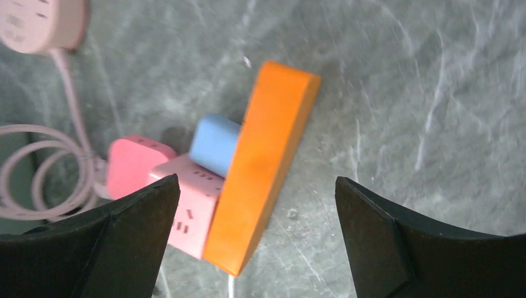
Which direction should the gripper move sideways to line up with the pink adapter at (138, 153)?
left

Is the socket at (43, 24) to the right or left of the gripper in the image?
left

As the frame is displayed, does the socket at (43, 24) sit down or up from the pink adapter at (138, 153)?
up

